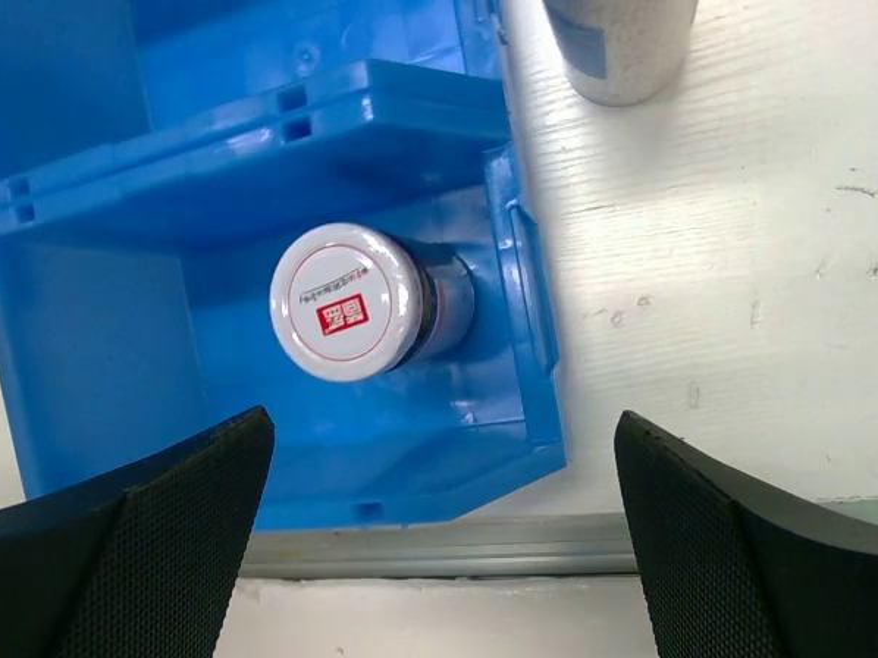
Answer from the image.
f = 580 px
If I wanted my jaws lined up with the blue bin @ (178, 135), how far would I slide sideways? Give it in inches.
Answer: 4.1 inches left.
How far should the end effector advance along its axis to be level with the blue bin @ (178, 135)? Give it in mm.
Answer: Around 121 millimetres.
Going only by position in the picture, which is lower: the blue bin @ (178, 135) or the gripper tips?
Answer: The gripper tips.
